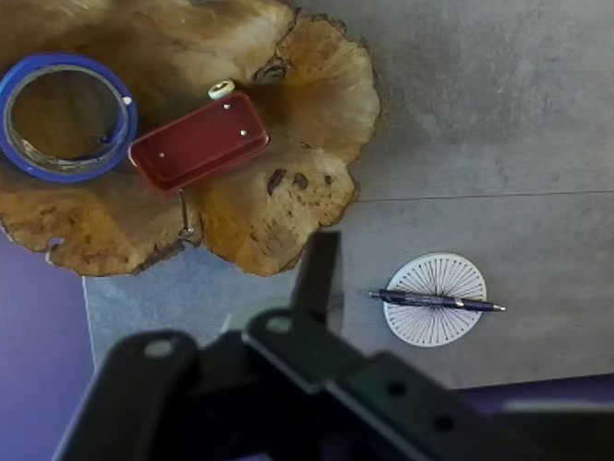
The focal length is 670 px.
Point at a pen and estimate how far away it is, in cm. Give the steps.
Location: (436, 301)
Endpoints: (369, 294), (505, 309)
Apparent span = √((505 − 369)² + (309 − 294)²) = 137 px
Physical span ≈ 13.9 cm
Depth = focal length × physical span / apparent span = 670 × 13.9 / 137 = 68.0 cm
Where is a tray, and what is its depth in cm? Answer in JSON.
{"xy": [161, 61], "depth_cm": 51.9}
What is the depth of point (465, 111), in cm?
60.7
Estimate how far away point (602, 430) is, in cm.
9.3
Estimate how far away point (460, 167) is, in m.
0.62
